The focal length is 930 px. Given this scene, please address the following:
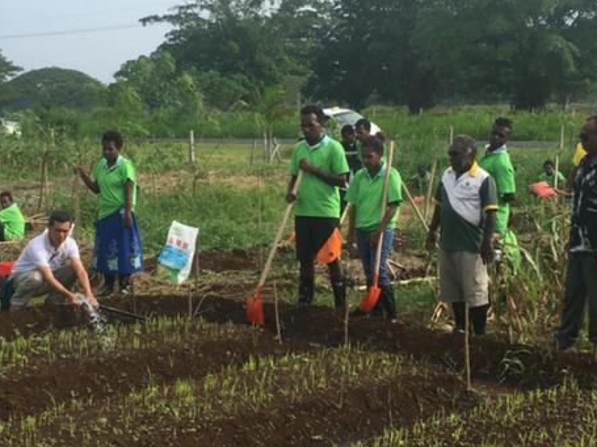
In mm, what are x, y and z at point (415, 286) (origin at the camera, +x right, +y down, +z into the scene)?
(1027, 554, 8205)

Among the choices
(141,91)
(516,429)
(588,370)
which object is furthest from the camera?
(141,91)

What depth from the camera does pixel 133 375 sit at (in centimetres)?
566

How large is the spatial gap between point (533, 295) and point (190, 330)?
2.46 meters

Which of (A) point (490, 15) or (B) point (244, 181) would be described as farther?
(A) point (490, 15)

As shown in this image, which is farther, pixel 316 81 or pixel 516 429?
pixel 316 81

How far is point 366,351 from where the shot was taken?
6.20 meters

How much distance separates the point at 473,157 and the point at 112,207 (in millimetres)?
3171

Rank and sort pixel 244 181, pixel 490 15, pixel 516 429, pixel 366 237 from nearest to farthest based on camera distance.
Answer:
pixel 516 429 < pixel 366 237 < pixel 244 181 < pixel 490 15

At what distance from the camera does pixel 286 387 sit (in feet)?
17.5

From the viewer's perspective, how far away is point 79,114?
21987 millimetres

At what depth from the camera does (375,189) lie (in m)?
6.87

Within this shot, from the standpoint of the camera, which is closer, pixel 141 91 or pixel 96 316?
pixel 96 316

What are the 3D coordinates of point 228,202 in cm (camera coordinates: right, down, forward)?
(-99, -30, 1320)

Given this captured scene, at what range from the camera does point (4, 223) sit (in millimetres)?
10611

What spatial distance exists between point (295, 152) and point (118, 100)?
939cm

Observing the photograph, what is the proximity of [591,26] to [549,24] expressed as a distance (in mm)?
1719

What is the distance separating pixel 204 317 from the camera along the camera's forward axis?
288 inches

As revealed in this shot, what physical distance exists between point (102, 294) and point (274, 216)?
5223 mm

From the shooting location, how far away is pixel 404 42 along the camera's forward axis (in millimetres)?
42248

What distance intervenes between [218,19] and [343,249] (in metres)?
34.5

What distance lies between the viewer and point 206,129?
1295 inches

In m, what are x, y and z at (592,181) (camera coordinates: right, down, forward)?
(1.80, -0.26, 5.76)
